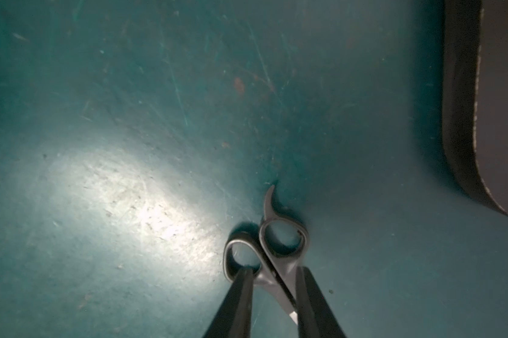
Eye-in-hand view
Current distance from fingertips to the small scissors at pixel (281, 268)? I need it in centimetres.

The gap from the gripper tips to the small scissors at pixel (281, 268) is around 3.0 centimetres.

